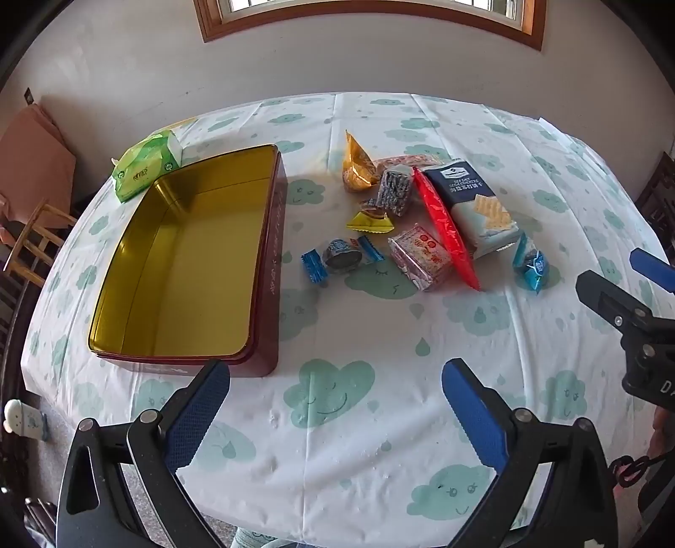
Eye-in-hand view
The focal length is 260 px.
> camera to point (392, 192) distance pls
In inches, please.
8.3in.
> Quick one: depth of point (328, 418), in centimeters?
16.2cm.
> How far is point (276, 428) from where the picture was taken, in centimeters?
16.0cm.
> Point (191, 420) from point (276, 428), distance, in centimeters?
10.5cm.
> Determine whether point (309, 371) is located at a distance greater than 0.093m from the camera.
Yep.
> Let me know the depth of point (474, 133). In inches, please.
13.6in.
